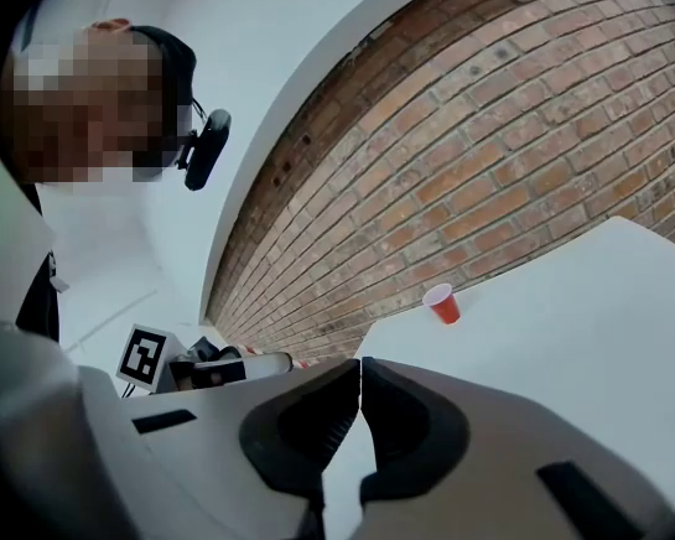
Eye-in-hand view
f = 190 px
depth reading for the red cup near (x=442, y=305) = 37 centimetres
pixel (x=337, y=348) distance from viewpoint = 93 centimetres
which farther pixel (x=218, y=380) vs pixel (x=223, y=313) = Pixel (x=223, y=313)
